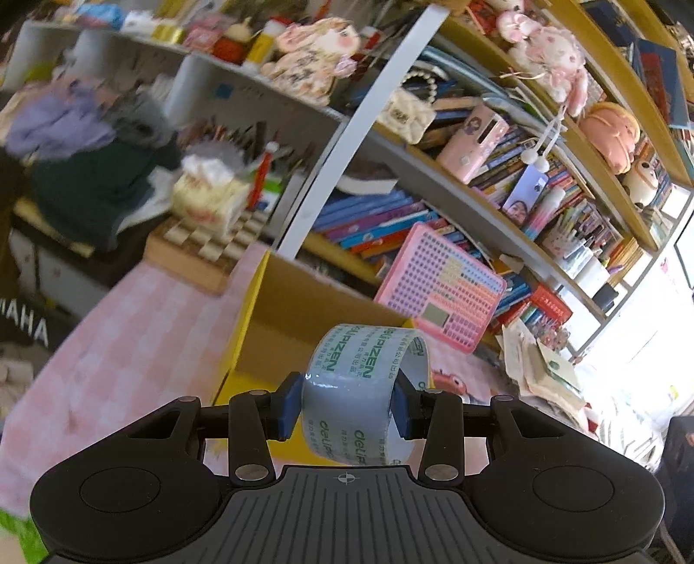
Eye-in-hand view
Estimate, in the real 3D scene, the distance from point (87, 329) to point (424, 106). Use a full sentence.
The distance of point (87, 329) from point (424, 106) is about 65.4 cm.
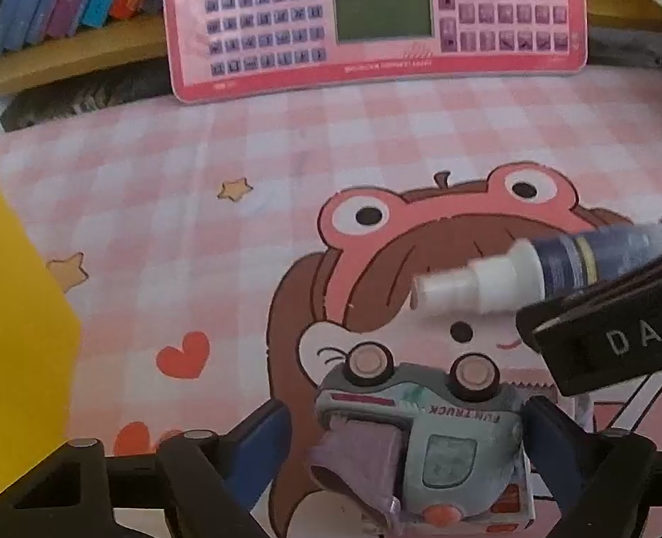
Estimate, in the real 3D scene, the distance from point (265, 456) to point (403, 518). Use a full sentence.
The distance of point (265, 456) from point (403, 518) is about 3.8 cm.
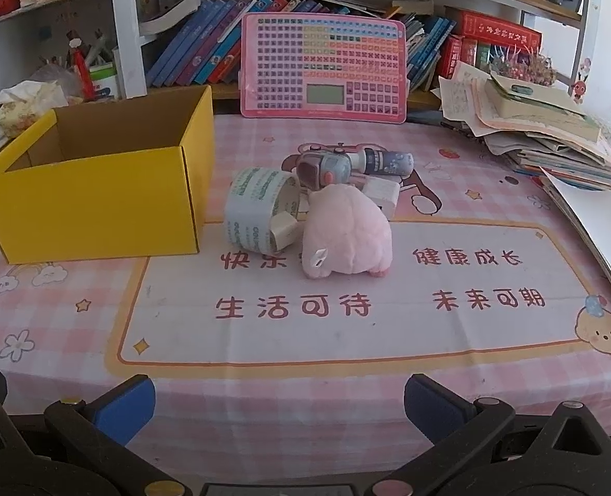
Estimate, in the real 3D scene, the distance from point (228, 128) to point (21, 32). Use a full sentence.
The distance of point (228, 128) from point (21, 32) is about 72.0 cm.
